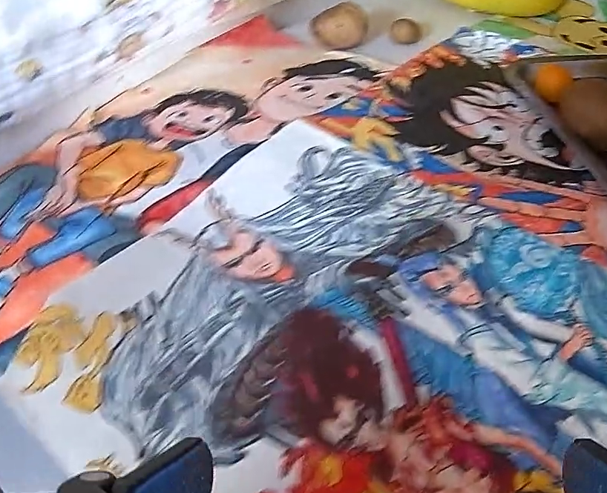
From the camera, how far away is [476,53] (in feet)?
1.59

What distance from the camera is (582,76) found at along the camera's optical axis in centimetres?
44.3

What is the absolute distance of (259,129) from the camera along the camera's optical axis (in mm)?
391

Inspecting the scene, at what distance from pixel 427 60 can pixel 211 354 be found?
0.34 meters

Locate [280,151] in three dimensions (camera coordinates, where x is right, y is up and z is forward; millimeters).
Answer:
(-16, 61, 352)

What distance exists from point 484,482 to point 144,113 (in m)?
0.36

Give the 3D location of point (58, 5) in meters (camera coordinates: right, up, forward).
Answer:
(-0.162, 0.157, 0.307)

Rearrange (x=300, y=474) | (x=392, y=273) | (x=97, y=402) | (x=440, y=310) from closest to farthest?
(x=300, y=474)
(x=97, y=402)
(x=440, y=310)
(x=392, y=273)

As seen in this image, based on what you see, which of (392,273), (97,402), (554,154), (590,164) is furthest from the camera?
(554,154)

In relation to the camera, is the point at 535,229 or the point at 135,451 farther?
the point at 535,229

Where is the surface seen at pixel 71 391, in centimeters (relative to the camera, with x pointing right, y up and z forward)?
(-10.2, -5.9, 21.7)

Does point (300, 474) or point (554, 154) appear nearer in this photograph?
point (300, 474)

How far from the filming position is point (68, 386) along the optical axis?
0.717ft

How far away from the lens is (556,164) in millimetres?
350

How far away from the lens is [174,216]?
321 mm

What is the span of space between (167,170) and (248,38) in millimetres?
205

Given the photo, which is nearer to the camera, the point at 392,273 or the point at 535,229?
the point at 392,273

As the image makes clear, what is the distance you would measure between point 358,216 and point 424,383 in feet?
0.38

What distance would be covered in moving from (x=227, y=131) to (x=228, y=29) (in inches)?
6.17

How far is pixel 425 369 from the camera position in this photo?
0.23m

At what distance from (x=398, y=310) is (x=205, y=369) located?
0.09 meters

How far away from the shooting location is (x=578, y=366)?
0.23 metres

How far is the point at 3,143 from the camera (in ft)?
1.18
